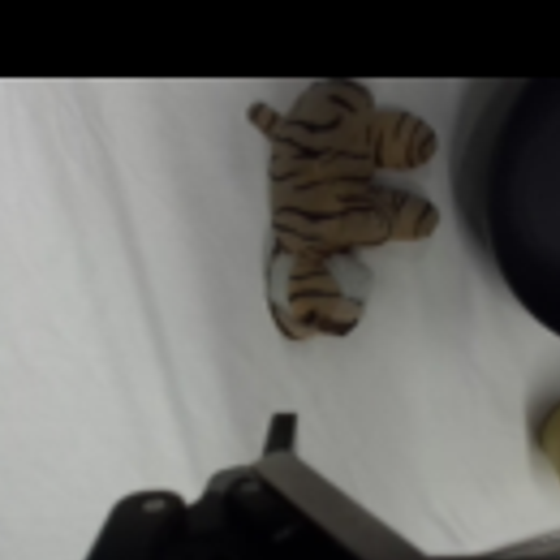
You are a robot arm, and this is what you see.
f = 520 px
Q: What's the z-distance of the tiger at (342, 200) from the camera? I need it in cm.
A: The distance from the camera to the tiger at (342, 200) is 26.7 cm.
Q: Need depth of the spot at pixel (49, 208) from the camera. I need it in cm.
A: From the lens, the spot at pixel (49, 208) is about 34.0 cm away.
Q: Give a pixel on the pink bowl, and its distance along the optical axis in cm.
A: I don't see a pink bowl.
